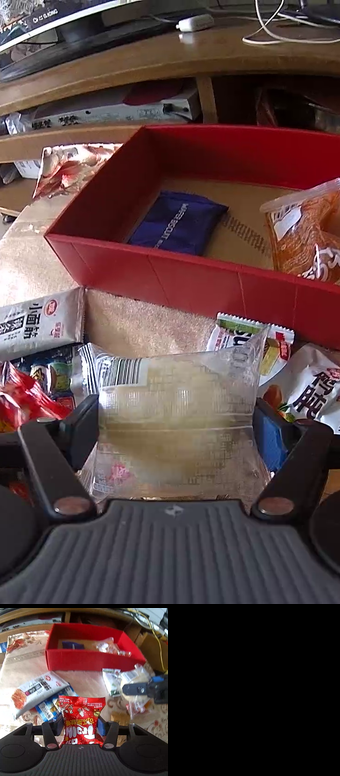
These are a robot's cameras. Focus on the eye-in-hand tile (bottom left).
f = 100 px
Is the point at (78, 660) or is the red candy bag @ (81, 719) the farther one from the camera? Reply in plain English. Of the point at (78, 660) and the red candy bag @ (81, 719), the more remote from the camera is the point at (78, 660).
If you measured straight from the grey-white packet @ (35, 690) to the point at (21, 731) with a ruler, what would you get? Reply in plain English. The actual distance between the grey-white packet @ (35, 690) and the point at (21, 731) is close to 12.5cm.
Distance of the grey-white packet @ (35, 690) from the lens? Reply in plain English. The grey-white packet @ (35, 690) has a depth from the camera of 18.1cm.
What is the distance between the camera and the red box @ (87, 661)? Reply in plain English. The red box @ (87, 661) sits 22.8cm from the camera.
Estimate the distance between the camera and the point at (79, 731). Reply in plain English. The point at (79, 731) is at a depth of 12.4cm.
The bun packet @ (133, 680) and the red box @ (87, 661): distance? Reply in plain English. A straight line from the bun packet @ (133, 680) to the red box @ (87, 661) would be 12.8cm long.
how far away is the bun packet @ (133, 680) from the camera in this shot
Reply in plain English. The camera sees the bun packet @ (133, 680) at a depth of 13.6cm.
